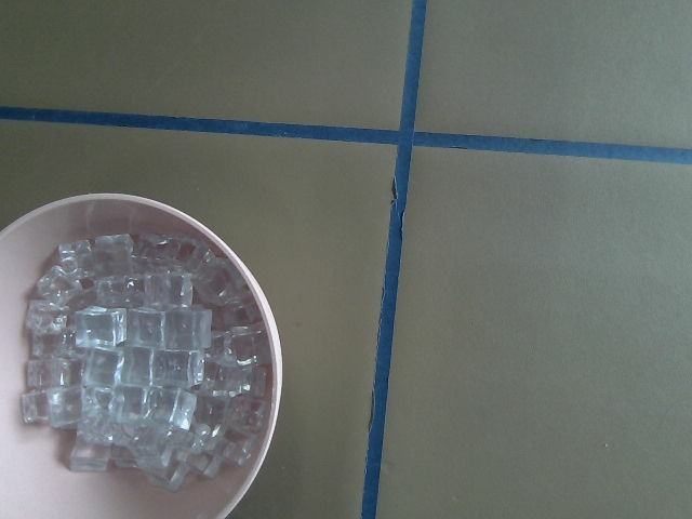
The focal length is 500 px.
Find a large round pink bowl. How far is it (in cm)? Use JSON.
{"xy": [39, 487], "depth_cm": 31.3}
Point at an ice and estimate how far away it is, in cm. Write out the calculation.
Position in the image: (102, 327)
Opposite edges: (76, 326), (125, 326)
Size in pixels = 125 - 76 = 49 px
True size ≈ 3.2 cm
Distance = focal length * true size / size in pixels = 500 * 3.2 / 49 = 32.7 cm
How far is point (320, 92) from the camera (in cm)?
36.7
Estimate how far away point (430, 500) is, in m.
0.34
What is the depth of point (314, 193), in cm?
36.4
